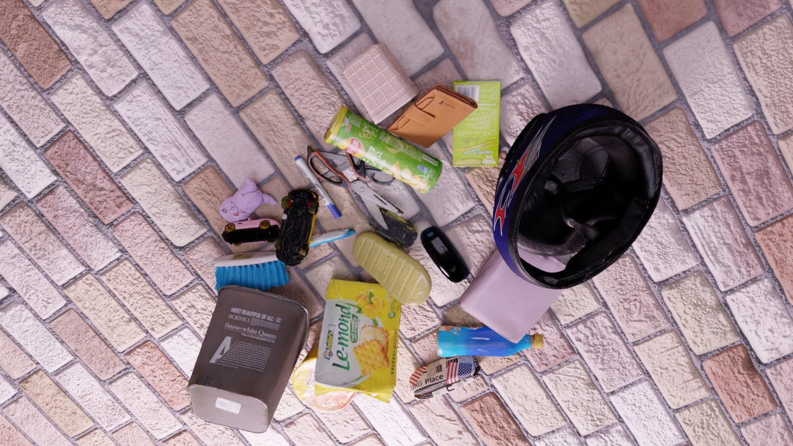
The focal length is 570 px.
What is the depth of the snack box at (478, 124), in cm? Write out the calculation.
Edge pixels: (477, 80), (475, 167)
Actual size ≈ 15.8 cm
Size in the image = √((477 - 475)² + (167 - 80)²) = 87 px
Depth = focal length × actual size / size in the image = 570 × 15.8 / 87 = 103.5 cm
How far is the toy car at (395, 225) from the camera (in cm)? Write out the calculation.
Edge pixels: (369, 217), (413, 244)
Actual size ≈ 10.2 cm
Size in the image = √((413 - 369)² + (244 - 217)²) = 52 px
Depth = focal length × actual size / size in the image = 570 × 10.2 / 52 = 111.8 cm
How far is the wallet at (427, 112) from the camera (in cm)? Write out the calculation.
Edge pixels: (387, 130), (477, 105)
Actual size ≈ 16.3 cm
Size in the image = √((477 - 387)² + (130 - 105)²) = 93 px
Depth = focal length × actual size / size in the image = 570 × 16.3 / 93 = 99.9 cm
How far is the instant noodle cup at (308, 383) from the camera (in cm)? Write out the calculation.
Edge pixels: (305, 357), (344, 407)
Actual size ≈ 13.7 cm
Size in the image = √((344 - 305)² + (407 - 357)²) = 63 px
Depth = focal length × actual size / size in the image = 570 × 13.7 / 63 = 124.0 cm
